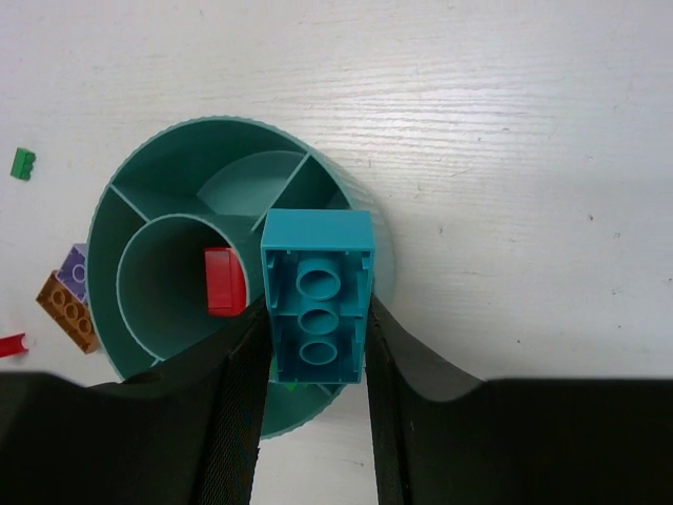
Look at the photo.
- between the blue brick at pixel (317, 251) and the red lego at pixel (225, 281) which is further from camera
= red lego
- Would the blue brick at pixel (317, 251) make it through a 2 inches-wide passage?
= yes
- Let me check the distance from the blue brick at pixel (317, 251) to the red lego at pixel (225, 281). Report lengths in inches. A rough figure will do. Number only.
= 3
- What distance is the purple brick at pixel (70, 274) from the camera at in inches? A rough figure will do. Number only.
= 12
